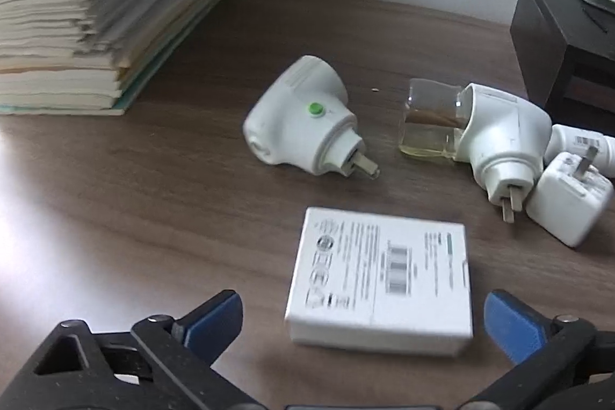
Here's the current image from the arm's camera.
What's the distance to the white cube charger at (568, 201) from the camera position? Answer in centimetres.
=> 19.5 centimetres.
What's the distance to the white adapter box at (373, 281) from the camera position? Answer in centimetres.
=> 16.2 centimetres.
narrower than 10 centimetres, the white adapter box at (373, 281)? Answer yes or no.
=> Yes
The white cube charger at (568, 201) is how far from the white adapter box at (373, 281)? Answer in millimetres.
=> The distance is about 115 millimetres.
